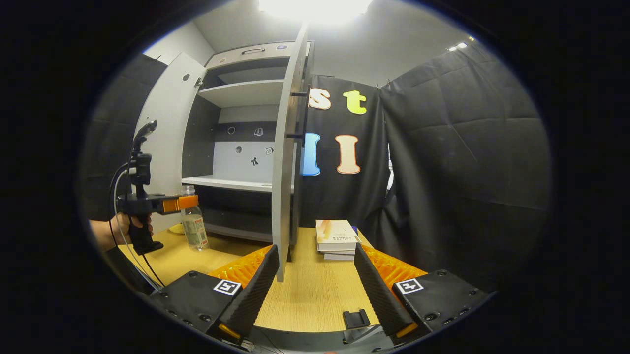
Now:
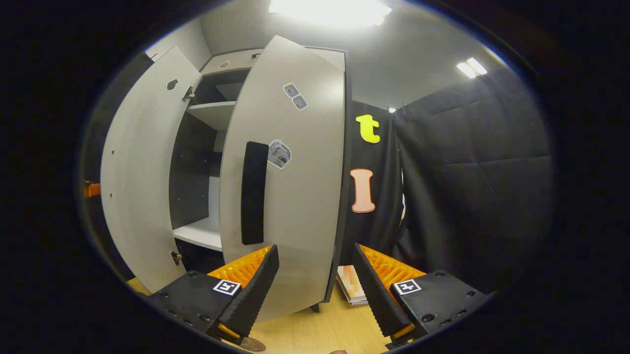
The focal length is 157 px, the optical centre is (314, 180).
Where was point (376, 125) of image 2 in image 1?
[363, 99]
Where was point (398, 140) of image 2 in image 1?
[384, 112]
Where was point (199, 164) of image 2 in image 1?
[206, 133]
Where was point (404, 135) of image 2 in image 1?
[389, 107]
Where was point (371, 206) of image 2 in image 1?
[356, 169]
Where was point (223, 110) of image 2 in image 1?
[225, 91]
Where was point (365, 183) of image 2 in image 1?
[350, 147]
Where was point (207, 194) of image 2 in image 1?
[213, 156]
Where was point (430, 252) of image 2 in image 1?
[413, 216]
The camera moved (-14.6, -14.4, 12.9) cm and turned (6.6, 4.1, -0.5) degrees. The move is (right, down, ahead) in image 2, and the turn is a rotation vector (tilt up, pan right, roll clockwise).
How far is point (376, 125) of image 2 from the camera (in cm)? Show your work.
Same point in image 1: (363, 99)
Lens distortion: too large to triangulate
Depth ≈ 105.5 cm
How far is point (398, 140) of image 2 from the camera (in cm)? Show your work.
Same point in image 1: (384, 112)
Lens distortion: too large to triangulate
Depth ≈ 102.7 cm
